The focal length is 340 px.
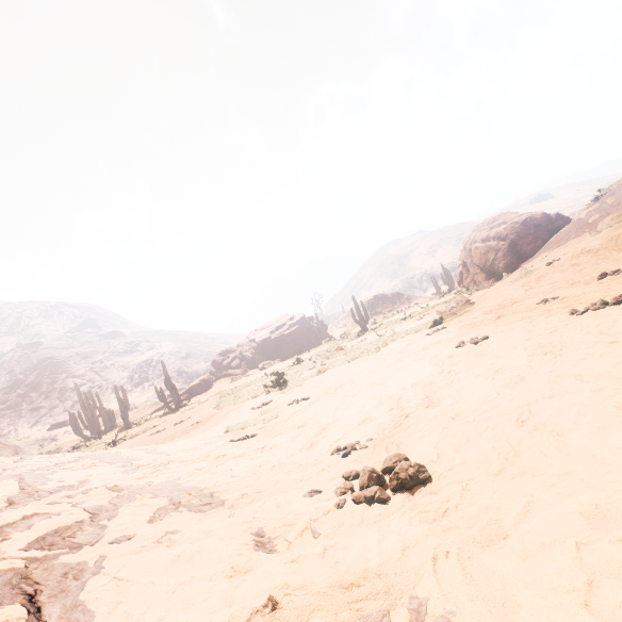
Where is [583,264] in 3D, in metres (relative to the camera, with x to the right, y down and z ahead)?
(7.70, -1.30, 9.50)

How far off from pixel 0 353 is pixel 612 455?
322 feet

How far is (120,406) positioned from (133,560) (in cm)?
2978

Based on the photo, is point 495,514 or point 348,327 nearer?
point 495,514

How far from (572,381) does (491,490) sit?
193 cm

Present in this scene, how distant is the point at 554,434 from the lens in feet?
8.42

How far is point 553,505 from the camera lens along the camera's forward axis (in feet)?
5.92

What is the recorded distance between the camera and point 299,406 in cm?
781

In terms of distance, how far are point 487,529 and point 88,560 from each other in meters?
2.04

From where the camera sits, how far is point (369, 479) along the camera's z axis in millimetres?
2556

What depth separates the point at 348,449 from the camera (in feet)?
11.7

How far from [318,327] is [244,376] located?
33.6 ft

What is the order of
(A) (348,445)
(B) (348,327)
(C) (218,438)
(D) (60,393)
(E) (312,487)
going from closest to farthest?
1. (E) (312,487)
2. (A) (348,445)
3. (C) (218,438)
4. (B) (348,327)
5. (D) (60,393)

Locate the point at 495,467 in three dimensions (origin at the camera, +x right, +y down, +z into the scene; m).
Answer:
(1.28, 1.09, 2.36)

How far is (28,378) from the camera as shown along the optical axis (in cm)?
6306

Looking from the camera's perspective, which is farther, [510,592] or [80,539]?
[80,539]

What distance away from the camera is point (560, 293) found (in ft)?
26.1

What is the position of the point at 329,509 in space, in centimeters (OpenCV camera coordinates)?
(12, 131, 227)

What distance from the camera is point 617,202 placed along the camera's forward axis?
43.2 ft

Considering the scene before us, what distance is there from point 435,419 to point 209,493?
95.6 inches

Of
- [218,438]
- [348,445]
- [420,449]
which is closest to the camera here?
[420,449]

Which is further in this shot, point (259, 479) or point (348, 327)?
point (348, 327)

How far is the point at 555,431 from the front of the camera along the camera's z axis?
2591mm
